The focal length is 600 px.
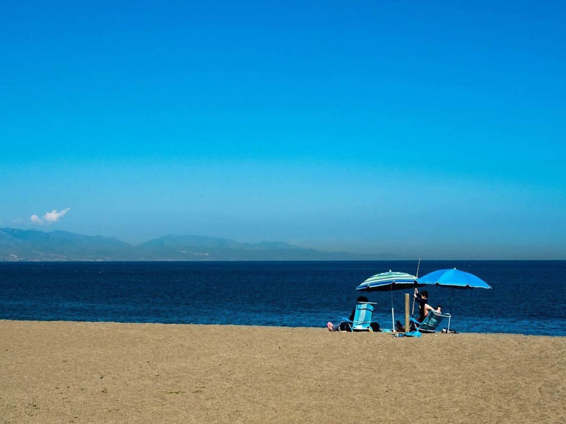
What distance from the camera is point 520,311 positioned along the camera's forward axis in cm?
3596

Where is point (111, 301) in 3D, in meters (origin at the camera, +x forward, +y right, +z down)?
(45.20, -12.91, 6.78)

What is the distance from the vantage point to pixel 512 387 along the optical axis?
35.6 feet

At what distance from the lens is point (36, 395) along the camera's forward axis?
35.2 feet

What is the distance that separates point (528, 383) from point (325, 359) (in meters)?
4.43

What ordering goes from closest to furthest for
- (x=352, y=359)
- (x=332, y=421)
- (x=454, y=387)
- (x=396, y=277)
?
(x=332, y=421), (x=454, y=387), (x=352, y=359), (x=396, y=277)

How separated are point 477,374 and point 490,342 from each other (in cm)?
392

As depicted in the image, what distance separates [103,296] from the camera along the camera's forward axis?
52.6m

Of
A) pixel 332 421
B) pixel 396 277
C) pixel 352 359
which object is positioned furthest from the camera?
pixel 396 277

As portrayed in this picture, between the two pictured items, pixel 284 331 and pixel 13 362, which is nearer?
pixel 13 362

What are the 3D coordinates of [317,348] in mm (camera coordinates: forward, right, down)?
(15099, 871, 3455)

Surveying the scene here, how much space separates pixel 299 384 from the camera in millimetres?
11315

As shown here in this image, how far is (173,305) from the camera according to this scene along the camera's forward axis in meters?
41.9

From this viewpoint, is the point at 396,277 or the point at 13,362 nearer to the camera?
the point at 13,362

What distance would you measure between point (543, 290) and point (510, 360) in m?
51.5

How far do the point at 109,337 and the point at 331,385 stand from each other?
9.16 metres

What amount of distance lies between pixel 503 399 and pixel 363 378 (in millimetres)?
2713

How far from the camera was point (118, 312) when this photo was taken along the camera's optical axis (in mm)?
35846

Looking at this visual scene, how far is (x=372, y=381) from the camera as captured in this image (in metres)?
11.5

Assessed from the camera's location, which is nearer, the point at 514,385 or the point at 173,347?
the point at 514,385

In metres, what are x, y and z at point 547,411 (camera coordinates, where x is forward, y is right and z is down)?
(9.35, 4.15, 3.14)

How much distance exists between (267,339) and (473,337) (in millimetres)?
5851

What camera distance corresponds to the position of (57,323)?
22.1m
